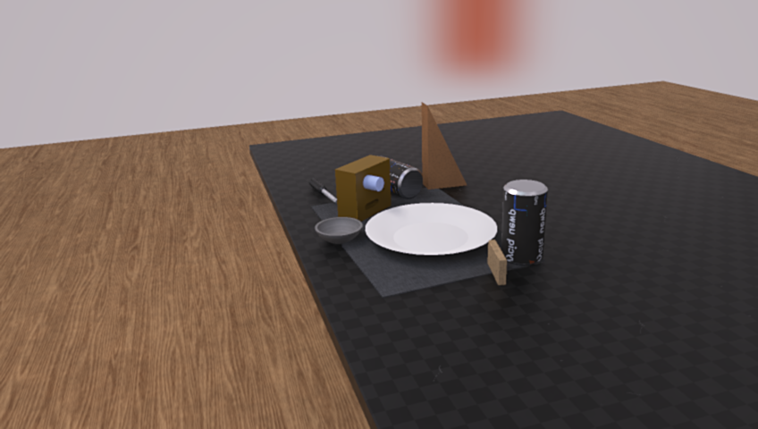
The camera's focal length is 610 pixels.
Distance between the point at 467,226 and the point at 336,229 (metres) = 0.235
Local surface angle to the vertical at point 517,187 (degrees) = 88
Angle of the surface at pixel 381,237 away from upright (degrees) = 65
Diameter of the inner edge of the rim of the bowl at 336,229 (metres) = 0.075
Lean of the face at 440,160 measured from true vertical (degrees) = 0
